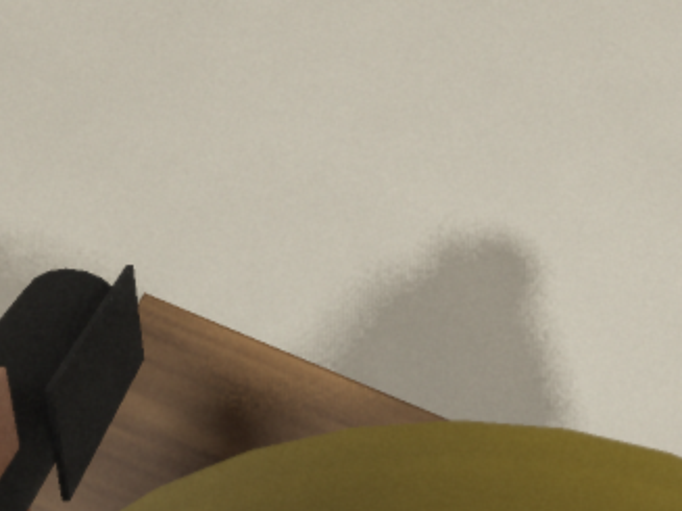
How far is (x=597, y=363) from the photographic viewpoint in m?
0.238

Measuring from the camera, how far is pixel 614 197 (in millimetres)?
251

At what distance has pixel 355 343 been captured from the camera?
0.794 ft

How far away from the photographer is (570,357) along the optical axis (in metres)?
0.239

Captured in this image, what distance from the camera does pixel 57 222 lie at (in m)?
0.254

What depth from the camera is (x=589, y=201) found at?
251 mm

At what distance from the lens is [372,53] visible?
10.49 inches

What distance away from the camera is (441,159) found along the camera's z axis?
0.841 feet

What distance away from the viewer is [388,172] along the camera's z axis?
0.838 ft
